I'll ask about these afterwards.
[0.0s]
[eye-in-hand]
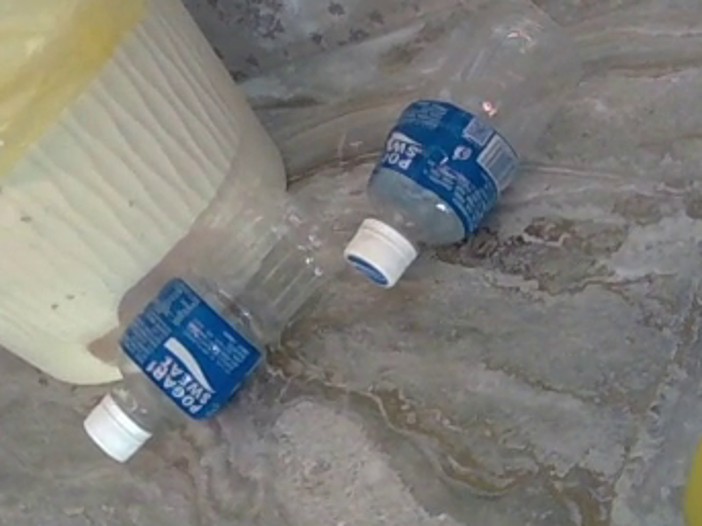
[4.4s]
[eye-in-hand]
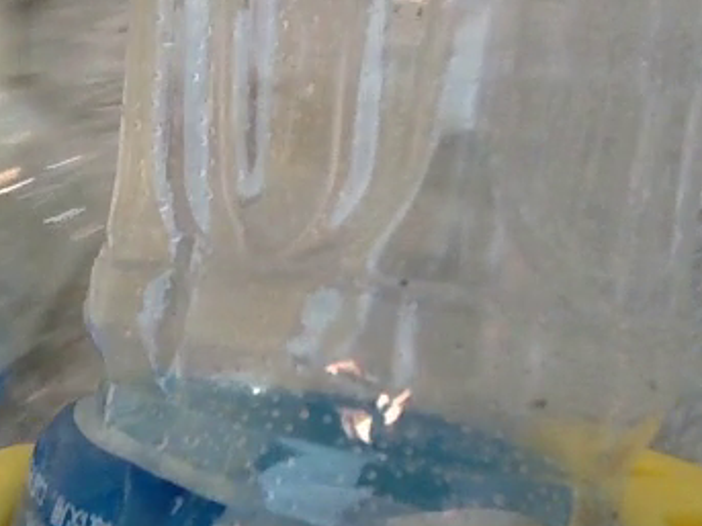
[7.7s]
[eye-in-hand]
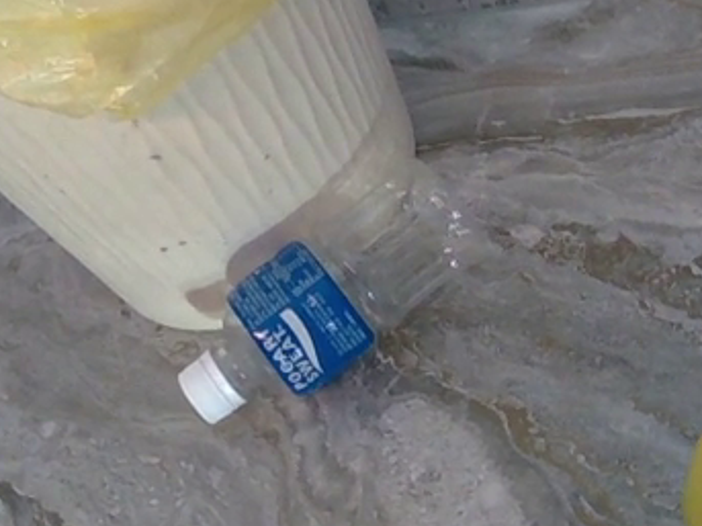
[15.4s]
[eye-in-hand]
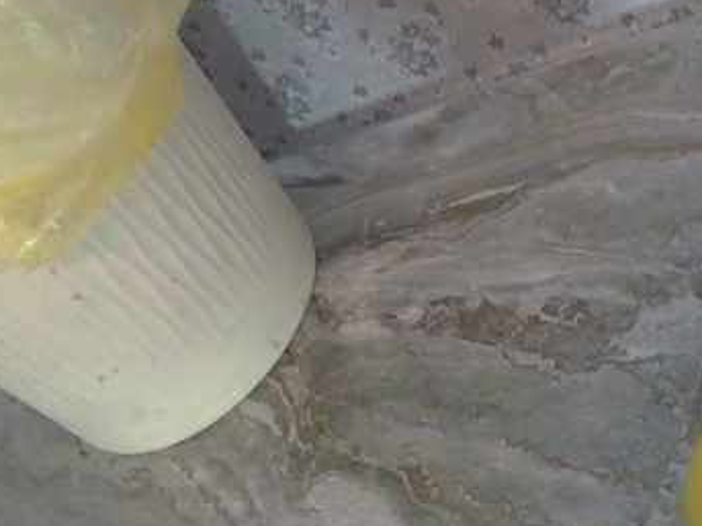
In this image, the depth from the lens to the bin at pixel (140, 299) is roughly 42.7 centimetres.
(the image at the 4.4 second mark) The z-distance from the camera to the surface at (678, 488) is 8.1 centimetres.
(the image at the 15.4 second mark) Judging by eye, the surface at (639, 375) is 38.5 centimetres from the camera.
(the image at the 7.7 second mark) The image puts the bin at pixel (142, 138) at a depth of 33.3 centimetres.
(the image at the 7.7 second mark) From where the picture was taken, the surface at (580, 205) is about 41.7 centimetres away.
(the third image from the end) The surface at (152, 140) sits 24.6 centimetres from the camera.
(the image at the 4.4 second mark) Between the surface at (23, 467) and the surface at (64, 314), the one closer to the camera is the surface at (23, 467).
